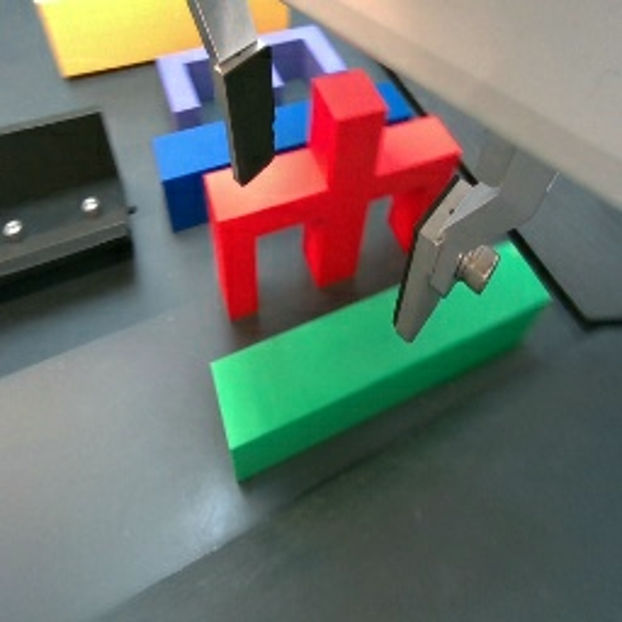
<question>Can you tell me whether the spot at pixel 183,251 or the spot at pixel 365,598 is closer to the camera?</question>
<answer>the spot at pixel 365,598</answer>
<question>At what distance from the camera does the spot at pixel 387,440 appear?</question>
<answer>~22cm</answer>
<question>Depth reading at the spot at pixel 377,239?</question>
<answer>~29cm</answer>
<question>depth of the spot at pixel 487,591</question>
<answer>~13cm</answer>
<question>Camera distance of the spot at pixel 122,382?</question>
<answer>~23cm</answer>
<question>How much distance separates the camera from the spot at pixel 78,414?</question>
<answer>~22cm</answer>
